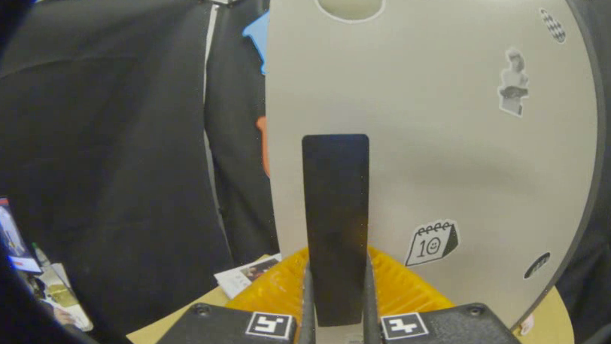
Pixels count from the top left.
The camera depth at the dark upright door handle @ x=335, y=220 is 13.3 cm.
Seen from the camera, of the point at x=192, y=208 and the point at x=443, y=77 the further one is the point at x=192, y=208.
Ranking the point at x=414, y=121 and the point at x=256, y=198 by depth, the farther comes out as the point at x=256, y=198.
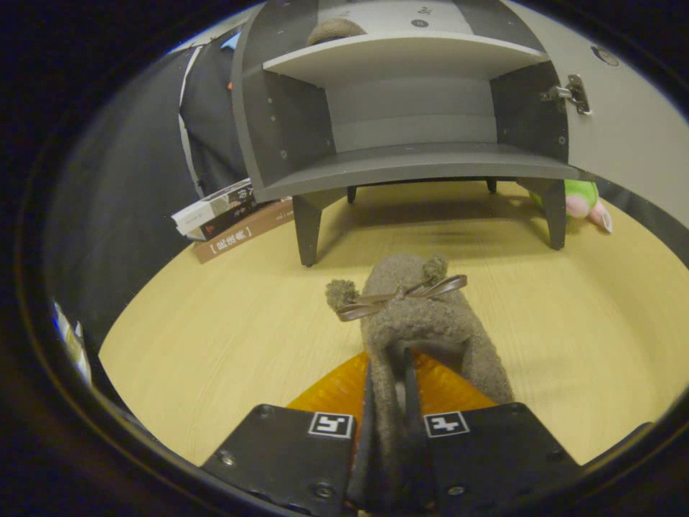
The camera depth at the point at x=317, y=230 is 32.5 cm.
Seen from the camera, of the round table @ x=208, y=338 and the brown book @ x=247, y=233 the further one is the brown book.
Ranking the point at x=504, y=315 and the point at x=306, y=181 by depth, the farther comes out as the point at x=306, y=181.
